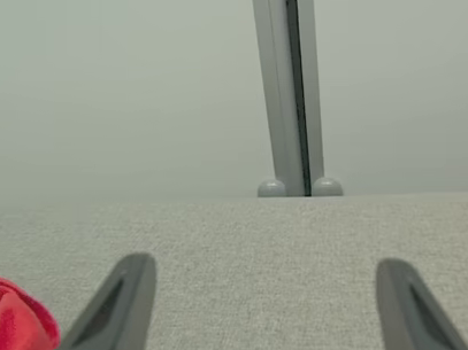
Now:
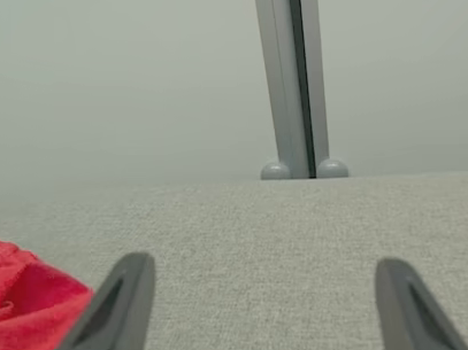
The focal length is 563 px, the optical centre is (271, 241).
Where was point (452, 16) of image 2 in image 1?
[443, 43]
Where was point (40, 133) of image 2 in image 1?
[44, 146]
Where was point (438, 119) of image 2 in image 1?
[429, 140]
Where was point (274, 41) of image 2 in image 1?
[272, 63]
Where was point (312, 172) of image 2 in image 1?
[307, 190]
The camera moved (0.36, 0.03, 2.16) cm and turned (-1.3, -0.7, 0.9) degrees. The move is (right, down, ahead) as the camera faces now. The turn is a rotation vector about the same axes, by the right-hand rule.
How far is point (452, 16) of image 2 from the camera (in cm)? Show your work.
Same point in image 1: (443, 43)
Lens distortion: small
Corrected for the turn = (443, 43) rotated by (1.3, 0.7, -0.9) degrees = (449, 25)
Parallax in y = 25 - 16 = 9 px, too small to triangulate
Depth by eye ≈ 58.2 cm
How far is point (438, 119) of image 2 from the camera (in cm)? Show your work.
Same point in image 1: (429, 140)
Lens distortion: small
Corrected for the turn = (429, 140) rotated by (1.3, 0.7, -0.9) degrees = (435, 124)
Parallax in y = 124 - 119 = 5 px, too small to triangulate
Depth by eye ≈ 64.2 cm
